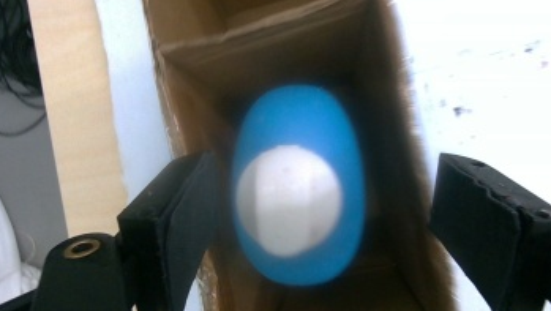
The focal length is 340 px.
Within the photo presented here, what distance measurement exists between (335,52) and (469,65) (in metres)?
0.154

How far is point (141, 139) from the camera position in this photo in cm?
33.3

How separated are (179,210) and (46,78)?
14.75 inches

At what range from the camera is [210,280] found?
139 mm

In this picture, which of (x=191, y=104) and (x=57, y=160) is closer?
(x=191, y=104)

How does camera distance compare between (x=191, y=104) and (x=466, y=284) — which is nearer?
(x=191, y=104)

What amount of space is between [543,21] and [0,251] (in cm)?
137.4

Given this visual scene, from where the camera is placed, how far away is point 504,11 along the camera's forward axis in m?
0.278

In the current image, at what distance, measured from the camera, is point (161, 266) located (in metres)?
0.071

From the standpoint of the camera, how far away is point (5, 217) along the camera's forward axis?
1.104 metres

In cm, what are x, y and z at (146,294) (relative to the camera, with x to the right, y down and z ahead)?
(-2.7, 3.0, 7.3)

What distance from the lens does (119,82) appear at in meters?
0.341

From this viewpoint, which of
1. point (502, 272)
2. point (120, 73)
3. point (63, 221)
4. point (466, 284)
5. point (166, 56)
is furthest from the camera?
point (63, 221)

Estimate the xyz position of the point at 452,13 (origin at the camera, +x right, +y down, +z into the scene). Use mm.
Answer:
(150, -120, 285)

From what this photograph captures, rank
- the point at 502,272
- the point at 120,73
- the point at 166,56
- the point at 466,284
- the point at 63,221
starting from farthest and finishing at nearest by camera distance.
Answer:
1. the point at 63,221
2. the point at 120,73
3. the point at 466,284
4. the point at 166,56
5. the point at 502,272

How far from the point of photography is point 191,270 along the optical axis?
0.085 meters

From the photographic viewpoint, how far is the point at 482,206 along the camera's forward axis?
0.254 feet

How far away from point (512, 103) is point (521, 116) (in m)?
0.013

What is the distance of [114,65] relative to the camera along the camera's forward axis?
1.127 ft

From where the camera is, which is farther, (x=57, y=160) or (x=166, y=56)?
(x=57, y=160)

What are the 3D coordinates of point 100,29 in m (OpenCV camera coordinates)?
(-0.178, -0.128, 0.358)
